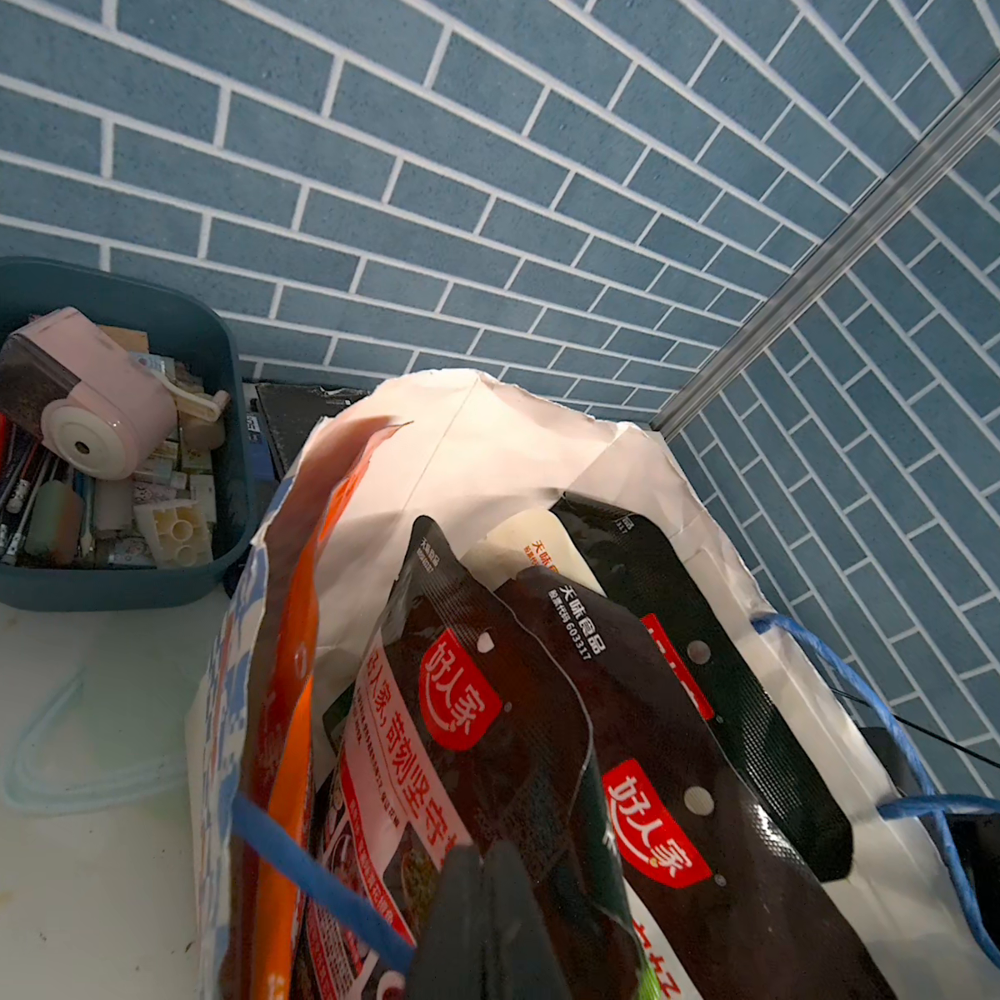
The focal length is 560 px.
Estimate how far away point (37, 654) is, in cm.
33.5
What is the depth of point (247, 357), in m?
0.521
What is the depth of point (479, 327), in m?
0.599
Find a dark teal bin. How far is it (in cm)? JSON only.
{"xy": [18, 289], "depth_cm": 38.8}
